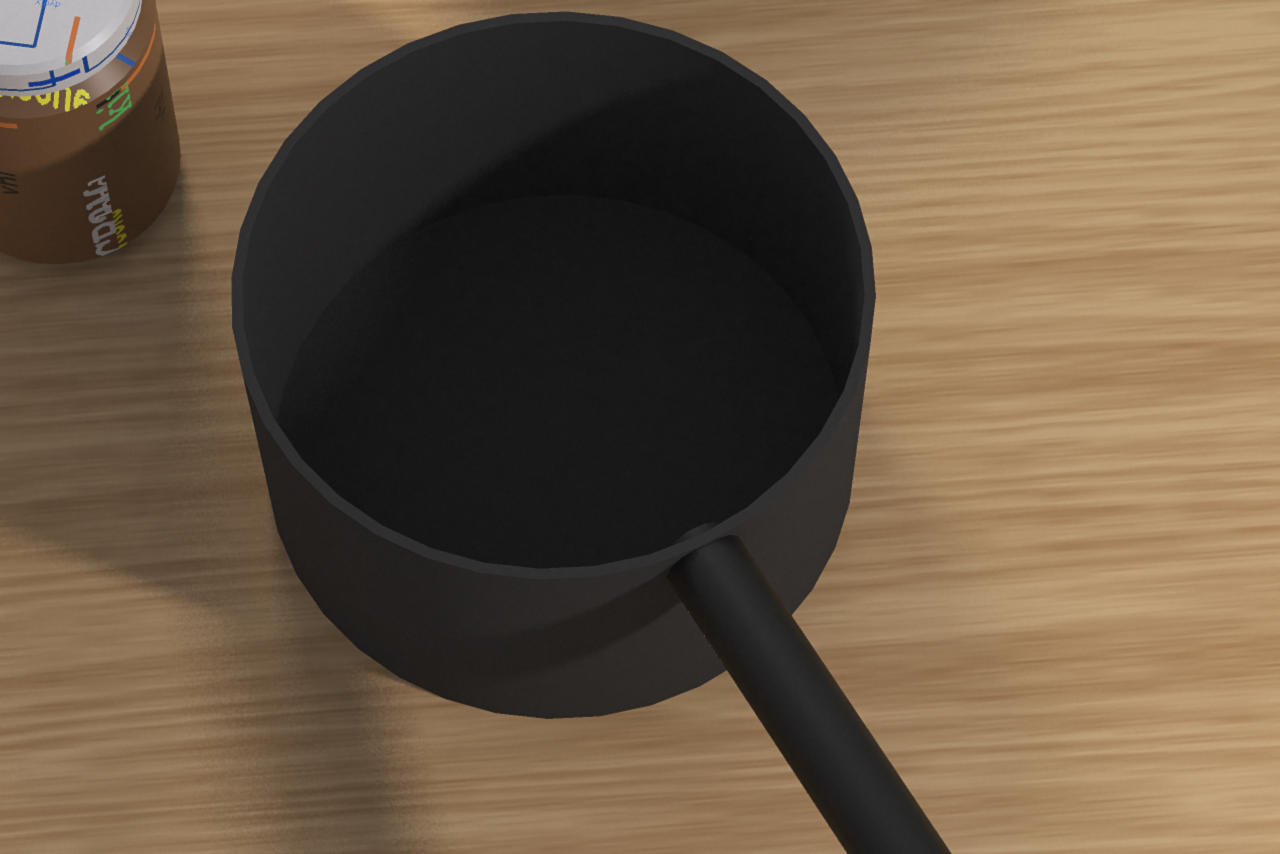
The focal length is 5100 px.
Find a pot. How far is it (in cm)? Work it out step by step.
Location: (571, 381)
Edge pixels: (269, 494), (860, 416)
Size in the image = √((860 − 269)² + (494 − 416)²) = 596 px
Actual size ≈ 16.1 cm
Distance from the camera = focal length × actual size ÷ size in the image = 5100 × 16.1 ÷ 596 = 137.8 cm
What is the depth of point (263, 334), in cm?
138.9
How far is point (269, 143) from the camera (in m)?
1.47
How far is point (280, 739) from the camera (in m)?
1.39
